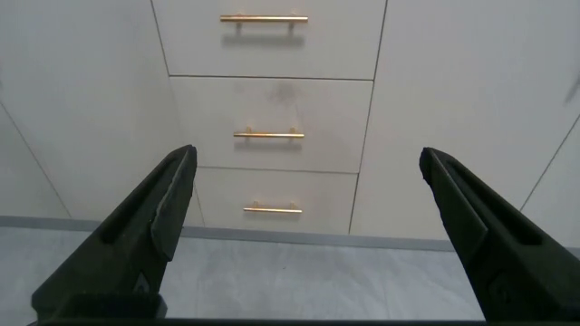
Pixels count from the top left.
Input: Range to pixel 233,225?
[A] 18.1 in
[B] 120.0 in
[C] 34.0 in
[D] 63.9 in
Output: [C]
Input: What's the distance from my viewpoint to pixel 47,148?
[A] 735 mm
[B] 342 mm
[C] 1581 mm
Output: [A]
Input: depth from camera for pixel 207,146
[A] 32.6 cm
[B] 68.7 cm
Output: [B]
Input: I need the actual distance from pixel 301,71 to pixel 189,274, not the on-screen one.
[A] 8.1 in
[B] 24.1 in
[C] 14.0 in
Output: [B]
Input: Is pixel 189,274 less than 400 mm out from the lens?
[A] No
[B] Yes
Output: [A]
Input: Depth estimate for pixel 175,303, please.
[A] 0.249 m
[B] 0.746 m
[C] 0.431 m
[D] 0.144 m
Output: [B]
